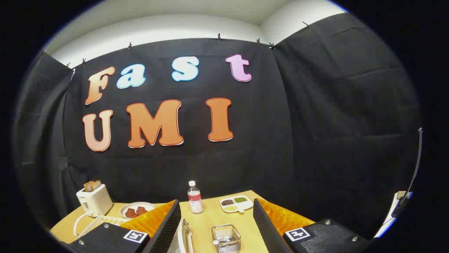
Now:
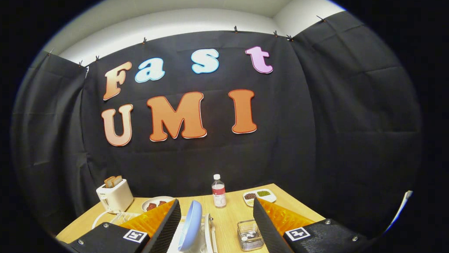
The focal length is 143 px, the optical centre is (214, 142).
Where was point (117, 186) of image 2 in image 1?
[95, 190]
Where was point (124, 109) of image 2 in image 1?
[104, 114]
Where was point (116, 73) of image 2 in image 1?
[99, 78]
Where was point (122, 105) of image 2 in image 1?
[103, 110]
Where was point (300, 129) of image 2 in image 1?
[277, 136]
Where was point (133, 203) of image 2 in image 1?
[112, 208]
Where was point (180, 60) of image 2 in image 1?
[161, 67]
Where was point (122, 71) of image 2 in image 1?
[105, 76]
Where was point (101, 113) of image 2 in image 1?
[82, 118]
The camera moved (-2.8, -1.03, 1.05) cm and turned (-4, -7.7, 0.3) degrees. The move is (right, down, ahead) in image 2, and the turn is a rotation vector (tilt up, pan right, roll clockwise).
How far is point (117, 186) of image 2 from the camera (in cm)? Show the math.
Match in image 1: (95, 190)
Lens distortion: too large to triangulate
Depth by eye ≈ 55.8 cm
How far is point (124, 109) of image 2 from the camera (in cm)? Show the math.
Match in image 1: (104, 114)
Lens distortion: too large to triangulate
Depth by eye ≈ 78.2 cm
